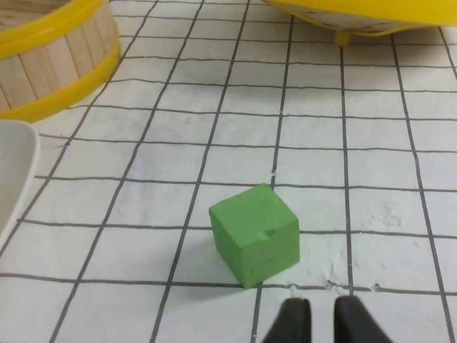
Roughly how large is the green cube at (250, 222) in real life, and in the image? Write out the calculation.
Actual size ≈ 4.8 cm
Edge pixels: (235, 194), (278, 273)
Size in the image = √((278 - 235)² + (273 - 194)²) = 90 px
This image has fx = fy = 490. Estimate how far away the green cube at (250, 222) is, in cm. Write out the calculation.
Distance from the camera = focal length × actual size / size in the image = 490 × 4.8 / 90 = 26.1 cm
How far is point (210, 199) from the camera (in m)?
0.31
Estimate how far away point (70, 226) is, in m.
0.30
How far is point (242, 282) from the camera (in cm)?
26.1
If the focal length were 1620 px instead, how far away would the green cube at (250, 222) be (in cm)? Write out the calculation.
Distance from the camera = focal length × actual size / size in the image = 1620 × 4.8 / 90 = 86.4 cm
